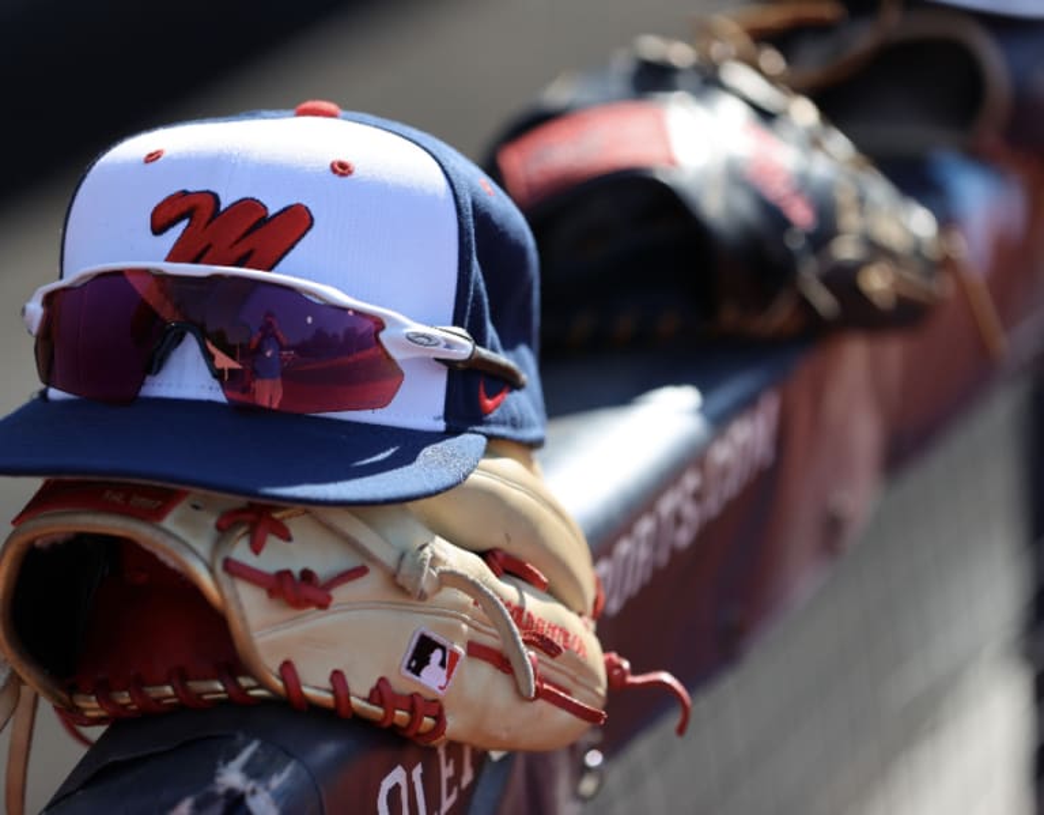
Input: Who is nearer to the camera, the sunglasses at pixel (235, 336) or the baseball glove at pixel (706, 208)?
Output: The sunglasses
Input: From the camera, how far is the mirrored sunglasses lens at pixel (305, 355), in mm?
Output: 772 mm
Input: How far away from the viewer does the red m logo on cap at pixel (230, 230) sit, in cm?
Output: 77.7 cm
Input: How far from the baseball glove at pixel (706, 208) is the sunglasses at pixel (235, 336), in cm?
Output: 34.7 cm
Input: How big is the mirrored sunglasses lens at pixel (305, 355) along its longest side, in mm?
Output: 63 mm
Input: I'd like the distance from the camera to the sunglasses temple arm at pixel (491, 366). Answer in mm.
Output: 822 mm
